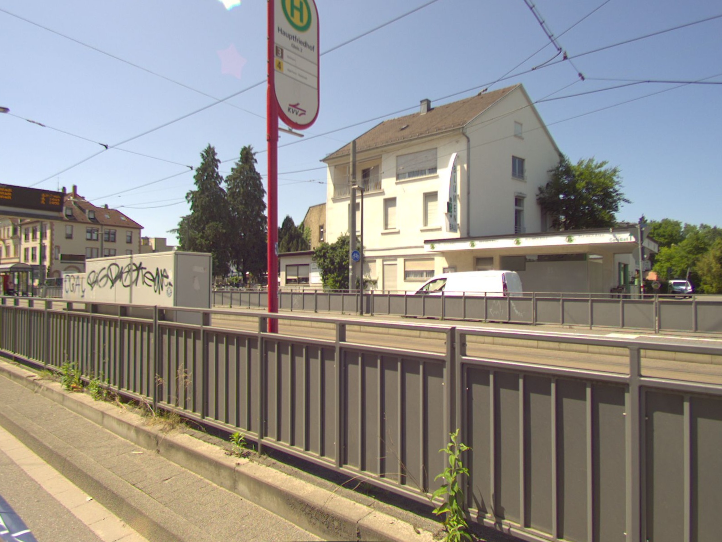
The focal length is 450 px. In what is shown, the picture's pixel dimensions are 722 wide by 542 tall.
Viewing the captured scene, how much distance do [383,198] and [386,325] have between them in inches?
711

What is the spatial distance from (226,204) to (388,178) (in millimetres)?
25517

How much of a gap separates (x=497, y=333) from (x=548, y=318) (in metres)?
2.79

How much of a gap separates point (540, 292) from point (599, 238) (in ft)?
21.5

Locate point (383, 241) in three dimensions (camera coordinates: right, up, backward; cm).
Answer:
(146, 184, -2952)

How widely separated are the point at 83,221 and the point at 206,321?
273 ft

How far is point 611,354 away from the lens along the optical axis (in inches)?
364

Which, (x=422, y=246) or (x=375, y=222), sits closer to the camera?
(x=422, y=246)

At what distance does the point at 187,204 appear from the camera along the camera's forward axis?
47374 mm

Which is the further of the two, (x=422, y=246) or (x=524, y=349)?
(x=422, y=246)

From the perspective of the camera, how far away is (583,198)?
29.6m

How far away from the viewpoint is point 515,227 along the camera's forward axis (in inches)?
1146

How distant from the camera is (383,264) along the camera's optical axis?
29.5 meters

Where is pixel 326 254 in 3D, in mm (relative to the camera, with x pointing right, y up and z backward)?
(-2430, 1176, -31879)

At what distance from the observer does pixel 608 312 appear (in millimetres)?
11779

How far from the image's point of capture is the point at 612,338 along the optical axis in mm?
9529

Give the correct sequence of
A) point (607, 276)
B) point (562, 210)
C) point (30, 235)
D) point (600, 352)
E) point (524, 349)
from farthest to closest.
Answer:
point (30, 235) > point (562, 210) > point (607, 276) > point (524, 349) > point (600, 352)

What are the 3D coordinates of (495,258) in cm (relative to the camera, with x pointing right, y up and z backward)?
(731, 65, -2496)

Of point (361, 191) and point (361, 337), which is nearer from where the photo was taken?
point (361, 337)

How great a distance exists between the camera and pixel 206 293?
13.2 feet

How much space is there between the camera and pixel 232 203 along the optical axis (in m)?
49.9

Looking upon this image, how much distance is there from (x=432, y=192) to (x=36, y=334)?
941 inches

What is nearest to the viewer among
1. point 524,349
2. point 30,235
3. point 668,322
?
point 524,349
